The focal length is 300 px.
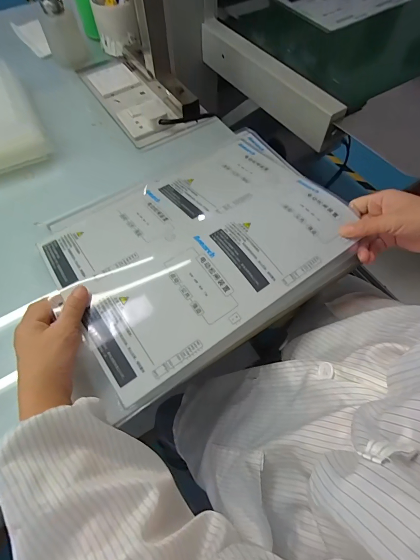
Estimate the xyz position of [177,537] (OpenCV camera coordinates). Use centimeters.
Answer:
(-2.3, 18.6, 21.9)

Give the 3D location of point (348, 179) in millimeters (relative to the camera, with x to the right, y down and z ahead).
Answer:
(736, -536, 1607)

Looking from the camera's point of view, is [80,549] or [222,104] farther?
[222,104]

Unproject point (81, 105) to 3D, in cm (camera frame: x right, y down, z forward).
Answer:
(-25.8, -35.2, 61.0)

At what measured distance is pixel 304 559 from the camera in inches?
10.45

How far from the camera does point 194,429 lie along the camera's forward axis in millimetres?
487

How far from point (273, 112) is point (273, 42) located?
543 mm

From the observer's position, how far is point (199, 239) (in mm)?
385

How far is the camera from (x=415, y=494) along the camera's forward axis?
0.397 ft

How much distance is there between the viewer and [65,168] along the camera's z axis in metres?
0.537

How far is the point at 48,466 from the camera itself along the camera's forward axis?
9.25 inches

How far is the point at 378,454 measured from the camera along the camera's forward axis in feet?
0.478

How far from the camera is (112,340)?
0.327 metres

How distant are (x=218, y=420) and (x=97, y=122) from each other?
1.883 ft

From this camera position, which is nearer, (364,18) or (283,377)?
(283,377)

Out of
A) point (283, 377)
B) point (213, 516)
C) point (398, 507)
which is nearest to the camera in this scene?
point (398, 507)

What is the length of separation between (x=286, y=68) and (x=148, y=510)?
0.717 m

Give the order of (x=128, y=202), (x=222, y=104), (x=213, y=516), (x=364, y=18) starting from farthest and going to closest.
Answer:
(x=222, y=104), (x=364, y=18), (x=128, y=202), (x=213, y=516)

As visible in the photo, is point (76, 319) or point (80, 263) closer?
point (76, 319)

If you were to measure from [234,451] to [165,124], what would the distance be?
54.8 centimetres

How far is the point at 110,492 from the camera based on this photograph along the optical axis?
0.755 ft

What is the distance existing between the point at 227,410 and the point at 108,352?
0.209m
